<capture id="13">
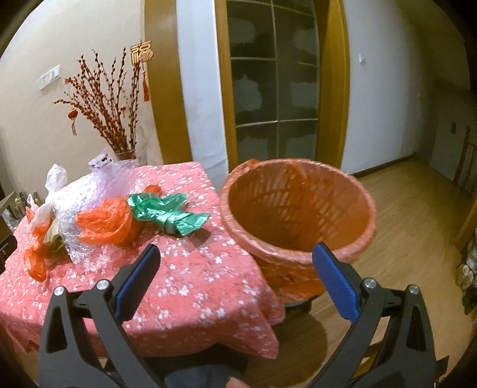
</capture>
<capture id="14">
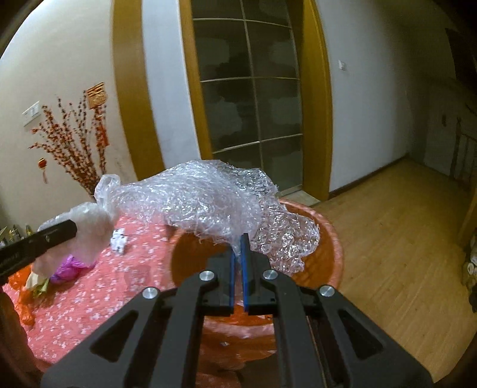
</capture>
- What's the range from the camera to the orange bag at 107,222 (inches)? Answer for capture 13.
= 7.5
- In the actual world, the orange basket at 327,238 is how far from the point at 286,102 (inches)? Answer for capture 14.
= 54.1
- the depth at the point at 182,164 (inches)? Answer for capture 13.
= 18.2
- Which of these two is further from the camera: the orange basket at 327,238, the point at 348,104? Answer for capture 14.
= point at 348,104
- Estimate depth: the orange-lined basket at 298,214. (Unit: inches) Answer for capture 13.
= 18.2
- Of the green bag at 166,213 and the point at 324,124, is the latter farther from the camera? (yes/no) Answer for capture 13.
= yes
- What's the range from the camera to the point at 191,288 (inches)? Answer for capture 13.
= 7.2
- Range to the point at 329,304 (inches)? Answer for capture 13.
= 28.8
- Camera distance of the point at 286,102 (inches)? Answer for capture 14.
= 52.5
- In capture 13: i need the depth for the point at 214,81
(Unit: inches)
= 31.9
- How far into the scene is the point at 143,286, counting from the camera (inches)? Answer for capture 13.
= 3.1
